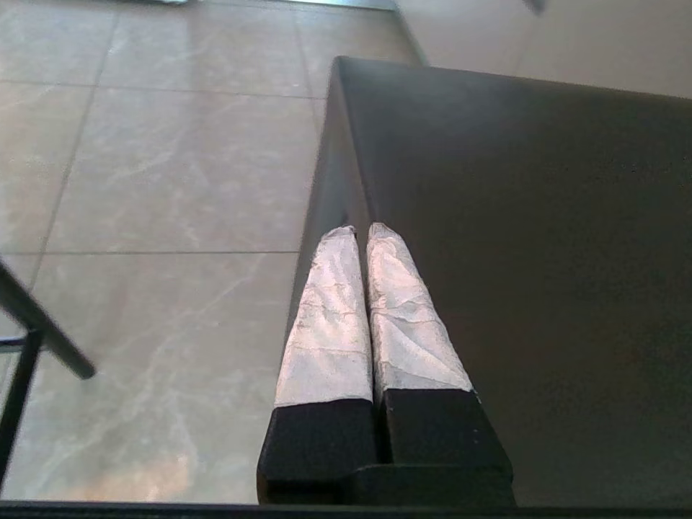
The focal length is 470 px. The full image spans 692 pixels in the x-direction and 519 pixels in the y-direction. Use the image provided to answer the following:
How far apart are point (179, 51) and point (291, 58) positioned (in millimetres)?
361

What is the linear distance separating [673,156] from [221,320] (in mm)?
711

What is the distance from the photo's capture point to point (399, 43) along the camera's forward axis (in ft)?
5.527

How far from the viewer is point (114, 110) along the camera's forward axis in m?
1.237

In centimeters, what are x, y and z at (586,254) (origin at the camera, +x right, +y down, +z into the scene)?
(12.0, -0.3, 24.2)

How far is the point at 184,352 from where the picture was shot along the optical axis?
0.794m

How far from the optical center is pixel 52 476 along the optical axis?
633 millimetres

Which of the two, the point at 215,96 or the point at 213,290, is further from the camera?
the point at 215,96

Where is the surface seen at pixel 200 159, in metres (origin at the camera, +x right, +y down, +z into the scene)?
(-0.361, -0.246, 1.143)

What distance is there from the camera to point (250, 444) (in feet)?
2.311

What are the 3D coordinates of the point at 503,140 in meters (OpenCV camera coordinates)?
(0.097, -0.074, 0.300)

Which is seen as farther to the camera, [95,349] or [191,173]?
[191,173]

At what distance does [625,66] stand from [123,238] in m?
0.916

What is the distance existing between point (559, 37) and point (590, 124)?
21.70 inches

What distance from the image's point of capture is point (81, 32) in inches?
58.93

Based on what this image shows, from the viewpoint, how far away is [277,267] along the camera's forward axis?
944 mm

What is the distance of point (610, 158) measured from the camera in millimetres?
309

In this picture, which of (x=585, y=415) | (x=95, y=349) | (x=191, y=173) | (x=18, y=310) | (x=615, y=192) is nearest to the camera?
(x=585, y=415)

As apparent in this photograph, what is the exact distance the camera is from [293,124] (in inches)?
50.47

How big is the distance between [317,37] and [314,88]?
1.159 ft

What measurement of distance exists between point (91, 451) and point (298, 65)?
1.258 m

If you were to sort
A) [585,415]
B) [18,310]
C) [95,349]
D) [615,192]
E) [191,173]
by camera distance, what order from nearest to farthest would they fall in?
[585,415] < [615,192] < [18,310] < [95,349] < [191,173]

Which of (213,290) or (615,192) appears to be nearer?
(615,192)
